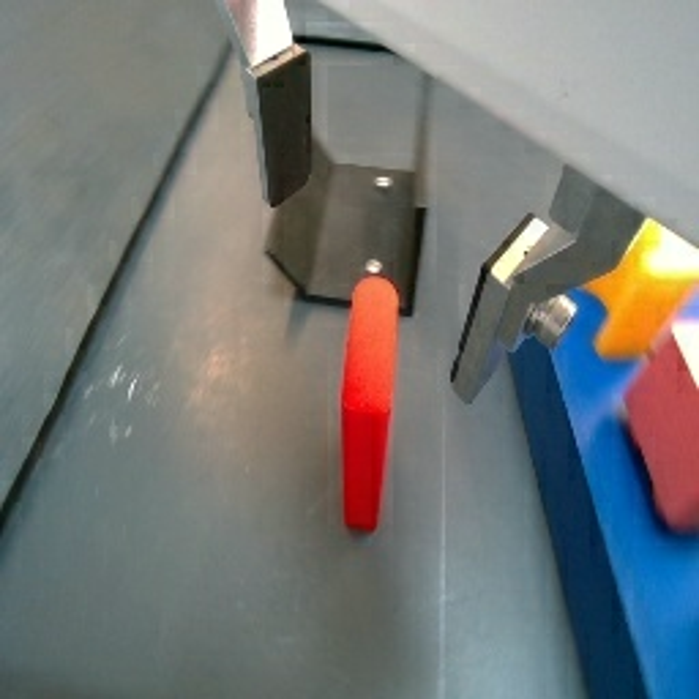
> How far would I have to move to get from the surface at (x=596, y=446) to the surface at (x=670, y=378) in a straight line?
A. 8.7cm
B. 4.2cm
B
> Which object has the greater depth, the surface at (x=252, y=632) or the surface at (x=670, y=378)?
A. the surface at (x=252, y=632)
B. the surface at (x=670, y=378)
A
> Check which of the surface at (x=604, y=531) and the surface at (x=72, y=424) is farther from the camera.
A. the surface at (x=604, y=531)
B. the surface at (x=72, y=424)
B
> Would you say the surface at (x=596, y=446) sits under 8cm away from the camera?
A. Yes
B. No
B
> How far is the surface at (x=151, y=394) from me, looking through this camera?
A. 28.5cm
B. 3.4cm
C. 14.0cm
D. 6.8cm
A
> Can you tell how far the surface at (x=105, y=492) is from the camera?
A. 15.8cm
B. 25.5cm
B
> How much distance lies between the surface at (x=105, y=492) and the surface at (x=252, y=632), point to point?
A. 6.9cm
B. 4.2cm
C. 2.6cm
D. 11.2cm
D
